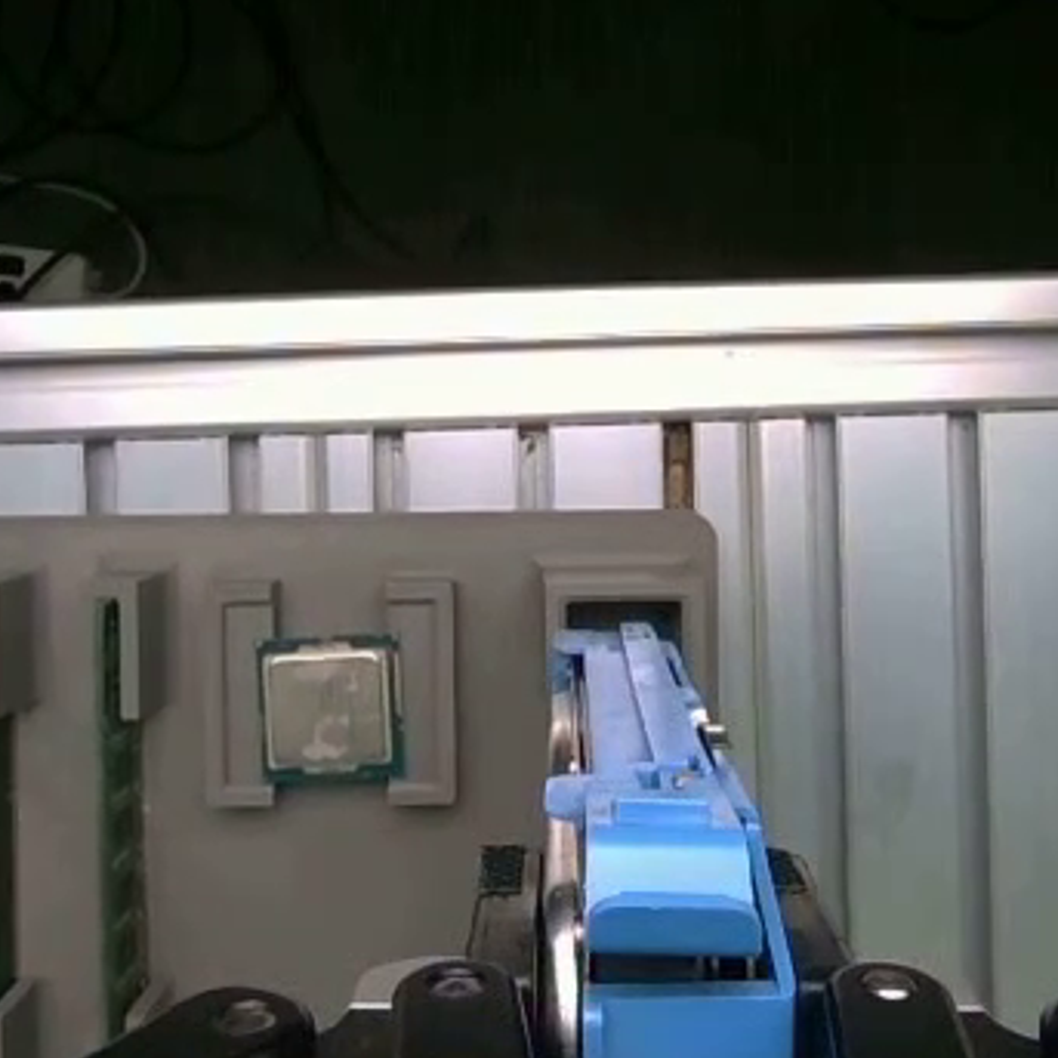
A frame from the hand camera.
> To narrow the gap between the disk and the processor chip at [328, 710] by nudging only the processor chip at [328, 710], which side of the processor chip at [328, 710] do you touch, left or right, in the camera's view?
Left.
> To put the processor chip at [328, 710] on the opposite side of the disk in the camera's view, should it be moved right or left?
Right.
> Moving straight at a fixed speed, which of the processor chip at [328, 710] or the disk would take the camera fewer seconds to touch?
The disk.
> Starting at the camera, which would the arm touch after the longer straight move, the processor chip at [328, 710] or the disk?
The processor chip.
